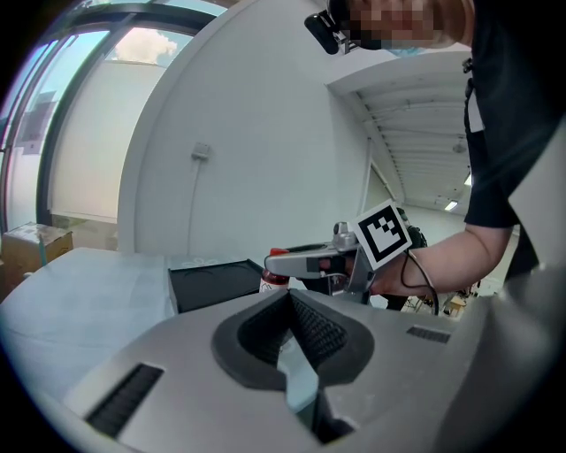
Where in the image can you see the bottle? (272, 282)
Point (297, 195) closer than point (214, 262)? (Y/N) N.
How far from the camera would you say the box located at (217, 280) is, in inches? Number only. 11.5
